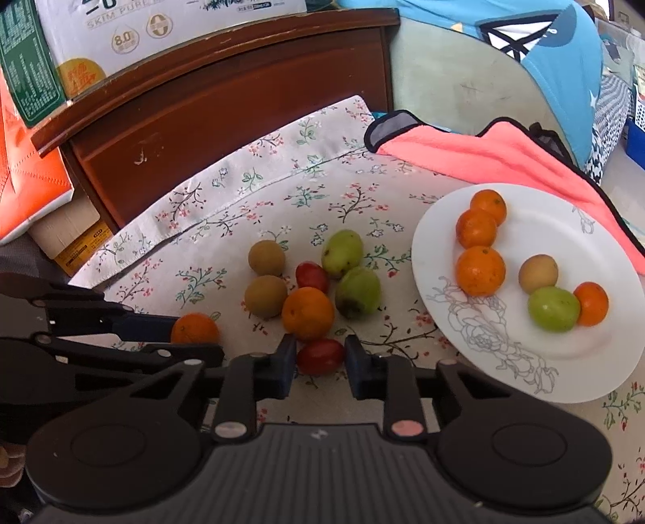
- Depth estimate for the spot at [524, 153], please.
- 0.240 m
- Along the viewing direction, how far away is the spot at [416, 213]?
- 0.249 m
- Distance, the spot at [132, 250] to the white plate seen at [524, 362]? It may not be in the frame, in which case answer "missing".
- 0.349 m
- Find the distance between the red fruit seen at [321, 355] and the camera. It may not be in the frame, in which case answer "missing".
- 0.155 m
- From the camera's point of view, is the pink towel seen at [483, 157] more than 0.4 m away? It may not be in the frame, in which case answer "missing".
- no
